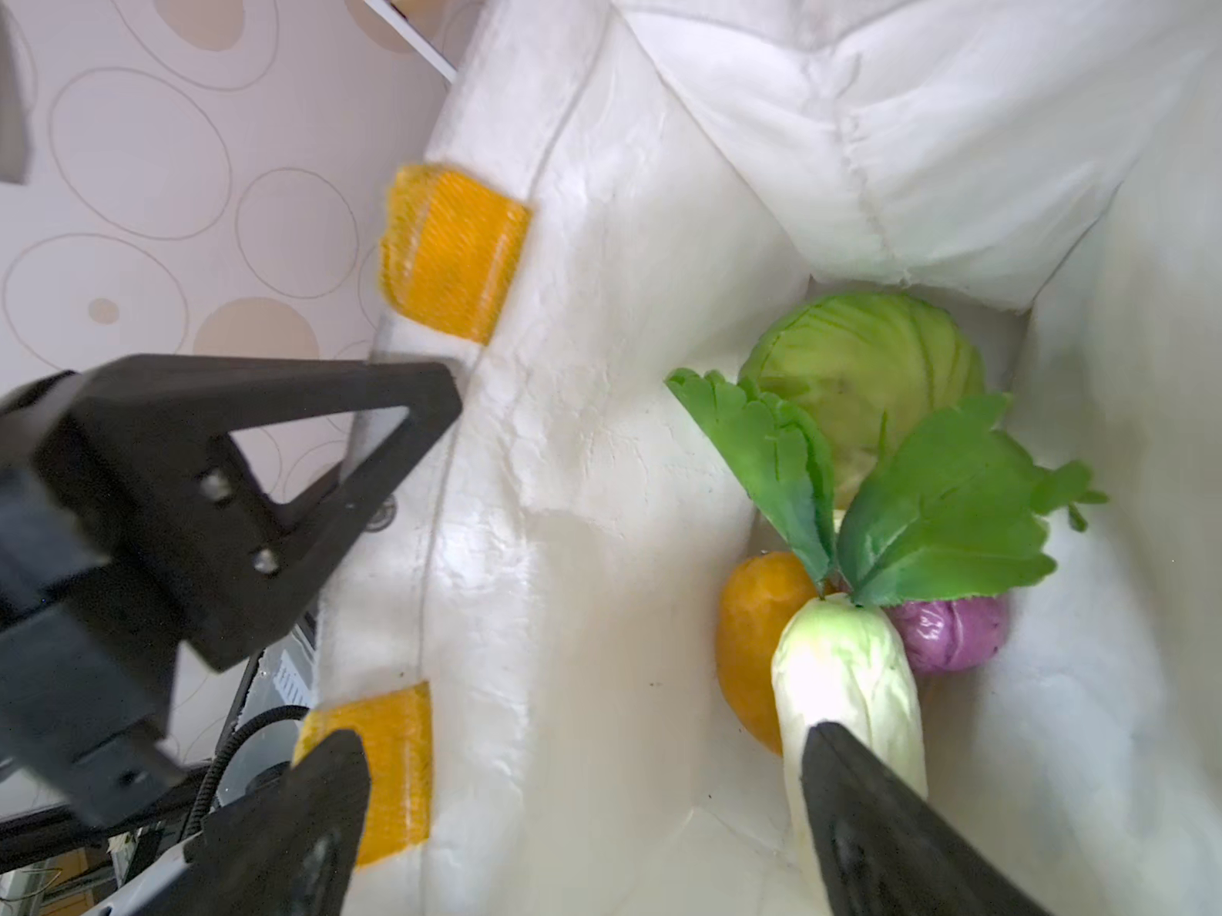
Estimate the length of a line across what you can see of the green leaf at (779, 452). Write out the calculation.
True span ≈ 3.2 cm
Edge pixels: (740, 481), (815, 426)
Span in pixels = sqrt((815 - 740)^2 + (481 - 426)^2) = 93 px
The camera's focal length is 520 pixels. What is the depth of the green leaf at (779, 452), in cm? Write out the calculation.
Distance = focal length * true span / span in pixels = 520 * 3.2 / 93 = 17.9 cm
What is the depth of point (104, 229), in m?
0.380
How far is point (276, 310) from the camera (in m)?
0.479
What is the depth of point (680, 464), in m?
0.229
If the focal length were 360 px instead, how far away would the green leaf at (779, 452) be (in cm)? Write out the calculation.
Distance = focal length * true span / span in pixels = 360 * 3.2 / 93 = 12.4 cm
